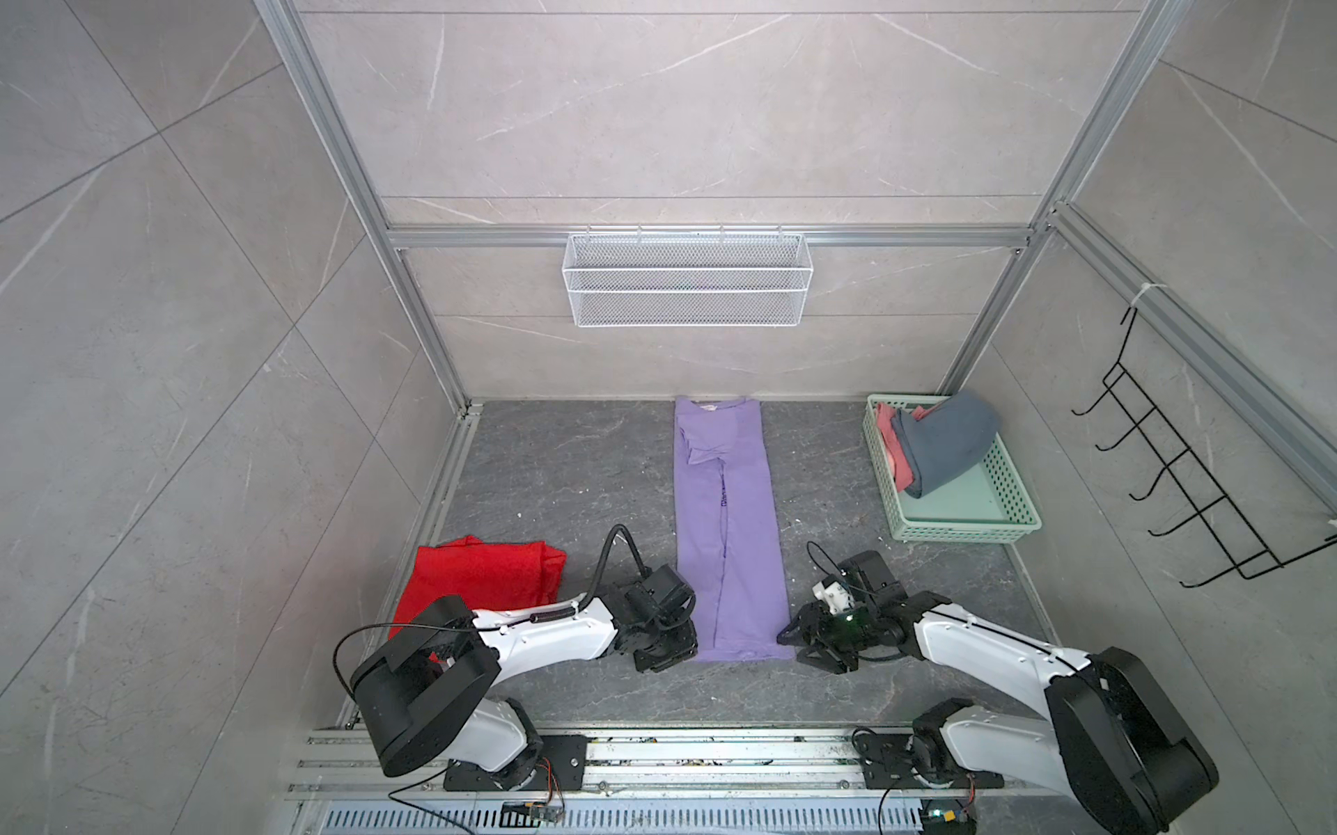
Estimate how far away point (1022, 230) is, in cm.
93.1
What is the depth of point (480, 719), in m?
0.539
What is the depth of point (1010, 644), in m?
0.523
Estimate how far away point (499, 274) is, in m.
1.018
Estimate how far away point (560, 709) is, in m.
0.803
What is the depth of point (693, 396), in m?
1.253
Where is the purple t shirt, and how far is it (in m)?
(732, 568), 0.941 m
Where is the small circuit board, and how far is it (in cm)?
(512, 813), 73.6 cm
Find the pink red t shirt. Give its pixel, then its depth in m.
(902, 467), 1.015 m
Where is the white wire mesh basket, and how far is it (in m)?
(722, 273), 0.982 m
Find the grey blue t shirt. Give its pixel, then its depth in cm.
(948, 442), 101.4 cm
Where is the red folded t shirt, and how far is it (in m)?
(526, 576), 0.898 m
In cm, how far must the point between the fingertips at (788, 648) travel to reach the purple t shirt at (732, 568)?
16.7
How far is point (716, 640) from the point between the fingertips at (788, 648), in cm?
12.0
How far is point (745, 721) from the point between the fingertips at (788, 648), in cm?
13.3
